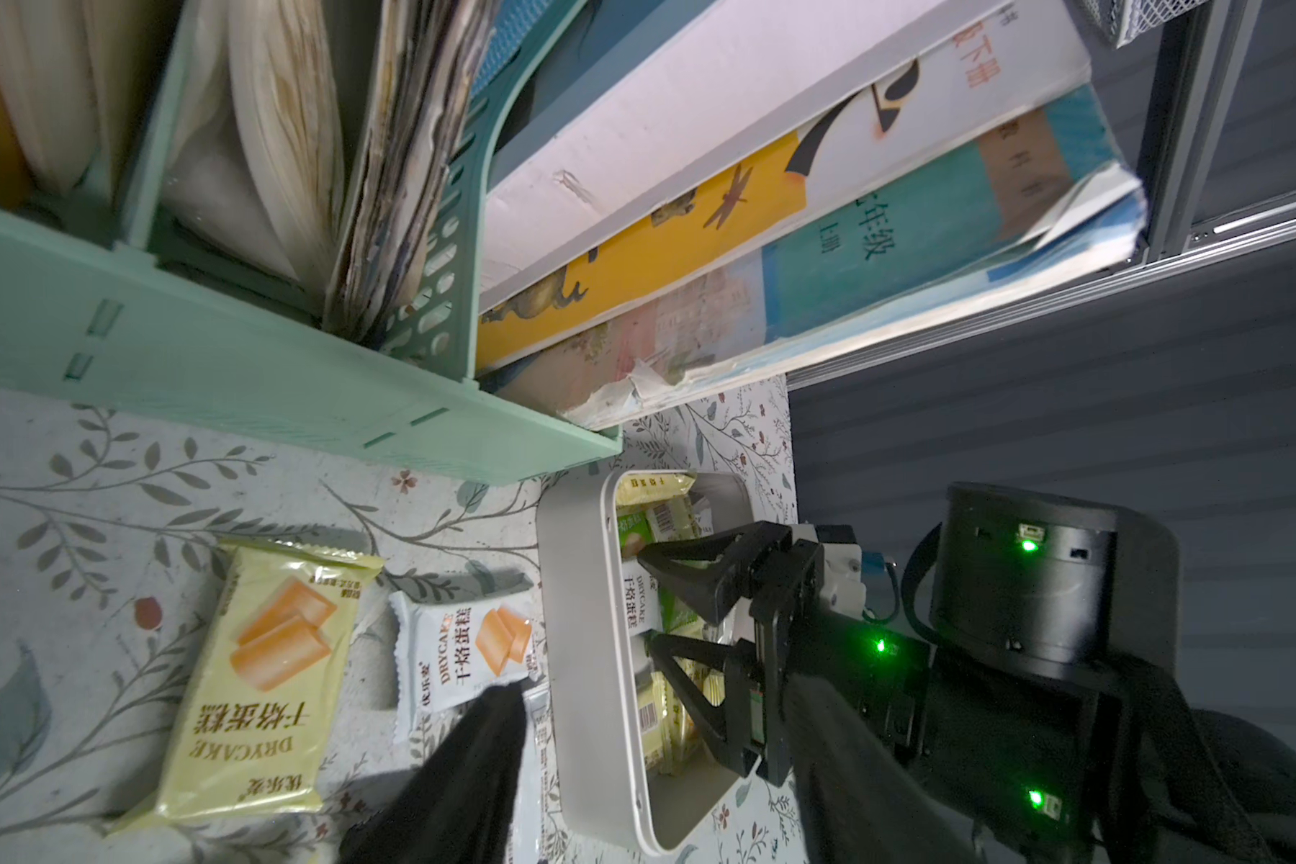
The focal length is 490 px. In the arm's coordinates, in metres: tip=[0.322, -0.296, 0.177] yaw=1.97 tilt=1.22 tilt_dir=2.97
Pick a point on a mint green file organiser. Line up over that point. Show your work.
Mint green file organiser: pixel (260, 373)
Where the gripper would land: (305, 695)
Gap right in the picture ≈ -0.054 m
Gap up in the picture ≈ 0.078 m
Picture right, in the arm's axes = (cos(yaw), sin(yaw)) = (cos(1.97), sin(1.97)) = (-0.389, 0.921)
Picture up, in the arm's axes = (-sin(yaw), cos(yaw)) = (-0.921, -0.389)
Move = gap right × picture right + gap up × picture up = -0.054 × (-0.389, 0.921) + 0.078 × (-0.921, -0.389) = (-0.051, -0.080) m
Target = tip + move = (0.322, -0.296) + (-0.051, -0.080) = (0.271, -0.376) m
Length of the move = √((-0.051)² + (-0.080)²) = 0.095 m
Already lined up (within 0.02 m)? 0.095 ≥ 0.02, so no
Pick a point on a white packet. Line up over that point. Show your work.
White packet: pixel (469, 650)
Where the gripper would land: (305, 695)
Gap right in the picture ≈ 0.062 m
Gap up in the picture ≈ 0.016 m
Picture right, in the arm's axes = (cos(yaw), sin(yaw)) = (cos(1.97), sin(1.97)) = (-0.389, 0.921)
Picture up, in the arm's axes = (-sin(yaw), cos(yaw)) = (-0.921, -0.389)
Move = gap right × picture right + gap up × picture up = 0.062 × (-0.389, 0.921) + 0.016 × (-0.921, -0.389) = (-0.039, 0.051) m
Target = tip + move = (0.322, -0.296) + (-0.039, 0.051) = (0.283, -0.245) m
Length of the move = √((-0.039)² + 0.051²) = 0.064 m
Already lined up (within 0.02 m)? 0.064 ≥ 0.02, so no
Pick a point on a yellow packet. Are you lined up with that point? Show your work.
Yellow packet: pixel (260, 672)
Where the gripper would land: (305, 695)
Gap right in the picture ≈ -0.016 m
Gap up in the picture ≈ 0.007 m
Picture right, in the arm's axes = (cos(yaw), sin(yaw)) = (cos(1.97), sin(1.97)) = (-0.389, 0.921)
Picture up, in the arm's axes = (-sin(yaw), cos(yaw)) = (-0.921, -0.389)
Move = gap right × picture right + gap up × picture up = -0.016 × (-0.389, 0.921) + 0.007 × (-0.921, -0.389) = (0.000, -0.017) m
Target = tip + move = (0.322, -0.296) + (0.000, -0.017) = (0.322, -0.313) m
Length of the move = √(0.000² + (-0.017)²) = 0.017 m
Lined up (within 0.02 m)? 0.017 < 0.02, so yes
